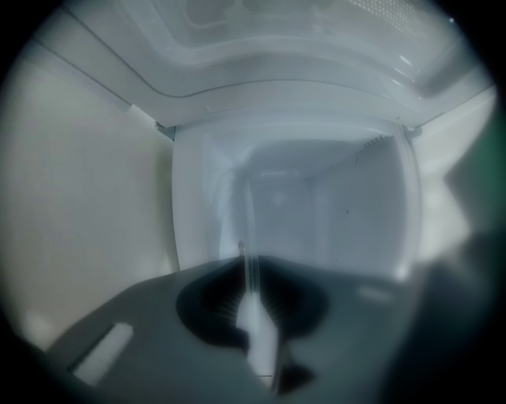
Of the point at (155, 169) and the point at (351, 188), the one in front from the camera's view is the point at (155, 169).
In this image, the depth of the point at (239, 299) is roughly 9cm.
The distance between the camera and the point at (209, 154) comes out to 9cm.
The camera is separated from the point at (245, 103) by 7cm.
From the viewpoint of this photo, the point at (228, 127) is 8cm away.
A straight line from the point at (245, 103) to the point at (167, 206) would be 11cm long.
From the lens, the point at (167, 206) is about 10cm away.
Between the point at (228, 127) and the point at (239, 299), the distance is 15cm.
